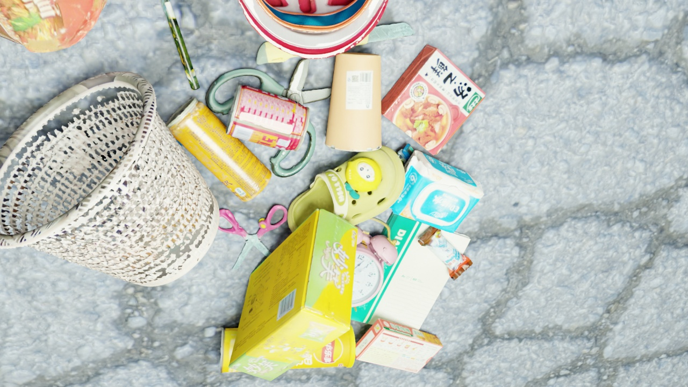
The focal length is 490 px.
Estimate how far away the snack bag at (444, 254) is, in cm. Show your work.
Edges: (425, 230), (464, 271)
Real size ≈ 9.2 cm
Size in the image = √((464 − 425)² + (271 − 230)²) = 57 px
Depth = focal length × real size ÷ size in the image = 490 × 9.2 ÷ 57 = 79.1 cm
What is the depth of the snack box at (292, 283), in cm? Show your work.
Edges: (320, 208), (280, 374)
Real size ≈ 23.2 cm
Size in the image = √((320 − 280)² + (374 − 208)²) = 171 px
Depth = focal length × real size ÷ size in the image = 490 × 23.2 ÷ 171 = 66.5 cm
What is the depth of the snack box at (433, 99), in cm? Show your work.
Edges: (458, 67), (405, 133)
Real size ≈ 11.9 cm
Size in the image = √((458 − 405)² + (133 − 67)²) = 85 px
Depth = focal length × real size ÷ size in the image = 490 × 11.9 ÷ 85 = 68.6 cm
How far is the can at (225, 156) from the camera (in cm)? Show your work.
Edges: (178, 109), (261, 191)
Real size ≈ 15.5 cm
Size in the image = √((261 − 178)² + (191 − 109)²) = 117 px
Depth = focal length × real size ÷ size in the image = 490 × 15.5 ÷ 117 = 64.9 cm
